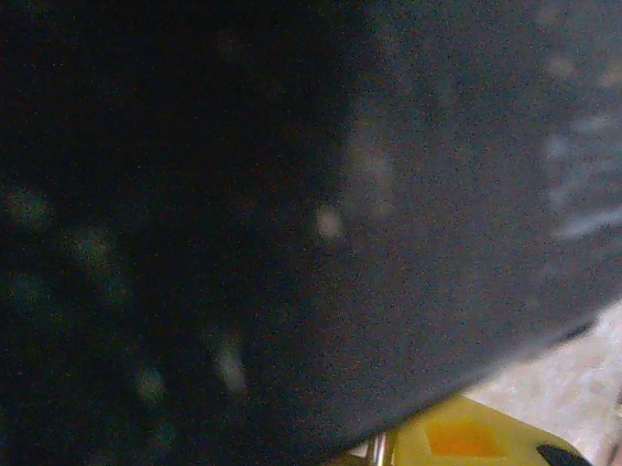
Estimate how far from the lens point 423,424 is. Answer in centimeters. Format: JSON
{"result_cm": 7.1}
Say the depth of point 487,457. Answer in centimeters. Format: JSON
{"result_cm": 6.1}
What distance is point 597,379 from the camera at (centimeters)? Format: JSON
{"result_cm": 25.5}
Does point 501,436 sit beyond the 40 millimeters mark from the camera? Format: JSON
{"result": true}
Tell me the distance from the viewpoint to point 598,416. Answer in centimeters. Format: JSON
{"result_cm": 26.8}
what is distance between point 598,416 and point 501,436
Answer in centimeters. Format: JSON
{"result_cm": 26.8}
